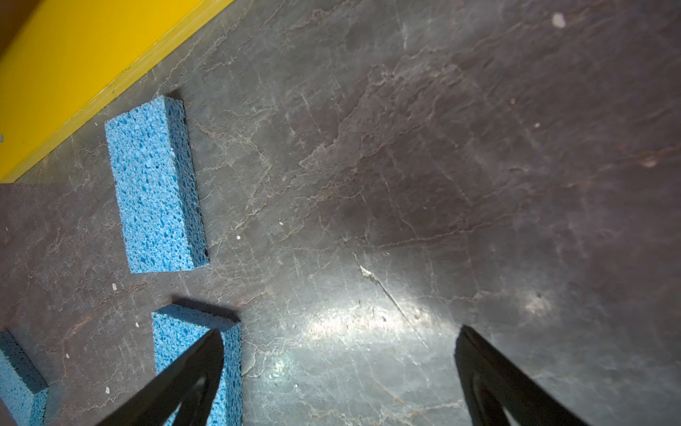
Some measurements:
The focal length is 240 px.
Quick check: fingertips to the blue sponge seen at column 147, row 139, along the approach axis, how far?
A: 261 mm
B: 121 mm
B
right of the claw: the blue sponge seen at column 147, row 139?
A: No
B: Yes
A
Estimate the vertical offset, in the gripper frame, from the end-effector axis to the blue sponge seen at column 147, row 139.
A: up 49 mm
B: down 49 mm
A
